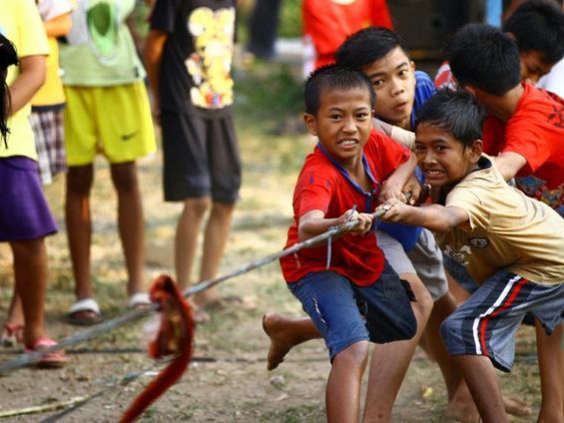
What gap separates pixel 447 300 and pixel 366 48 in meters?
1.09

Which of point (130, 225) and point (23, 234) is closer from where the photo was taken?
point (23, 234)

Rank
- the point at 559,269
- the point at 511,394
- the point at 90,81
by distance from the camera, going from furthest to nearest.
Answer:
1. the point at 90,81
2. the point at 511,394
3. the point at 559,269

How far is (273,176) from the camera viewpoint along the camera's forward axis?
18.9m

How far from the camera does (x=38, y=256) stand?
34.8 ft

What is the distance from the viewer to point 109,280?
1380cm

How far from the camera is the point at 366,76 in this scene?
8561 millimetres

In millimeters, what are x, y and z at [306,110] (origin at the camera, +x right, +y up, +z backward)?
(86, 360, -8620)

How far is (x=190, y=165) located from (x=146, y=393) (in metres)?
5.56

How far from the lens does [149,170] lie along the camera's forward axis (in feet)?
63.3

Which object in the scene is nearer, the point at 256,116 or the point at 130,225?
the point at 130,225

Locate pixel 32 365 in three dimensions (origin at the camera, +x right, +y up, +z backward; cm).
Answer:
(-113, -69, -1087)

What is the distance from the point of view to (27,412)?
382 inches

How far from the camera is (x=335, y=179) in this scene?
8149 mm

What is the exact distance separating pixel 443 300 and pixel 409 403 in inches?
24.9

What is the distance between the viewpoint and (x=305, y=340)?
9.32 m

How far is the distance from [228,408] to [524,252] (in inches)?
82.5

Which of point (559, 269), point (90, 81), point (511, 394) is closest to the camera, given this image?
point (559, 269)

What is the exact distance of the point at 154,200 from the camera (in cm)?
1755

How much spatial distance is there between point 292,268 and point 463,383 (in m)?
1.45

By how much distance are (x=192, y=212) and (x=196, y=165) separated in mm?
310

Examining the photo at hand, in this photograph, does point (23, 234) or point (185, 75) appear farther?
point (185, 75)

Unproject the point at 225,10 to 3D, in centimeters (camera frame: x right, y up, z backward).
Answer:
(-29, 104, -1252)
